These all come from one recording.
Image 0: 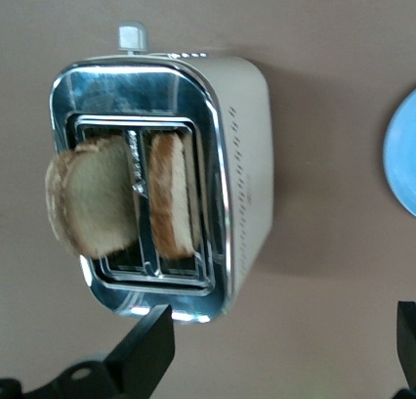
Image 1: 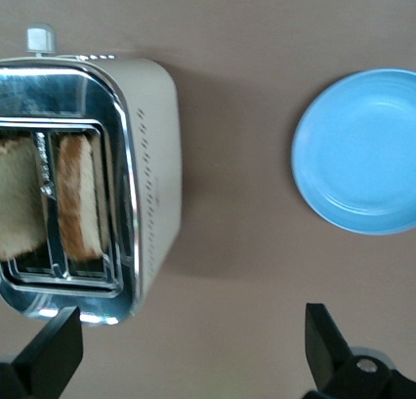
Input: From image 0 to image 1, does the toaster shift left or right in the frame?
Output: Left
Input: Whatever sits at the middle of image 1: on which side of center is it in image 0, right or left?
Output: Right
